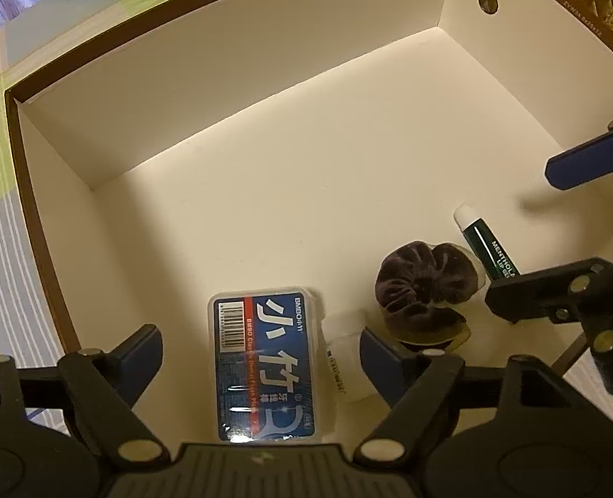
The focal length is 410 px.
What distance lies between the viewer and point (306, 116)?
0.293 m

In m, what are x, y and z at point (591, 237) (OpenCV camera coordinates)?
(0.217, -0.006, 0.260)

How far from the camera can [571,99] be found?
0.815 feet

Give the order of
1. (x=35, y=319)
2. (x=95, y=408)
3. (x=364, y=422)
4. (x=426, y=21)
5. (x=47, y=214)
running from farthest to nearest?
(x=426, y=21) > (x=35, y=319) > (x=364, y=422) > (x=47, y=214) > (x=95, y=408)

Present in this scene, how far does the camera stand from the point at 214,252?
0.255 metres

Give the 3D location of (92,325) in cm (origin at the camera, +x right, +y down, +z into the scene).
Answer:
(-8.6, 3.2, 15.1)

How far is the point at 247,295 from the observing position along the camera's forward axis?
0.707ft

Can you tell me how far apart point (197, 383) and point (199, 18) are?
21.1cm

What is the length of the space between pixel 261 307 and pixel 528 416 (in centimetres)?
16.0

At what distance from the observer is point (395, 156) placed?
28.2 cm

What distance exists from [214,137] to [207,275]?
104 millimetres

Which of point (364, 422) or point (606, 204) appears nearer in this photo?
point (364, 422)

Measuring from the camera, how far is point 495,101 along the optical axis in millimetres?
303

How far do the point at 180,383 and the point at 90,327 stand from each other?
92 mm

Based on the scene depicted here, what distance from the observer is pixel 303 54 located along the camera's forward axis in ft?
0.914

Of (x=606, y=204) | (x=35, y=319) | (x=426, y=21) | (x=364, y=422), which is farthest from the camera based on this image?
(x=426, y=21)

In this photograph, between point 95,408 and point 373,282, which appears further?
point 373,282

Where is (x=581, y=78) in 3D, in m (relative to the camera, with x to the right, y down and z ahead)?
(0.200, -0.117, 0.229)

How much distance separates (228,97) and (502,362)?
254 millimetres

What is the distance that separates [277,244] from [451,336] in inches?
4.71

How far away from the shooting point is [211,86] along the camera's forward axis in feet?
0.849

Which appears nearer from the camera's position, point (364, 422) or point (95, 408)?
point (95, 408)

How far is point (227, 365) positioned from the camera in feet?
0.659
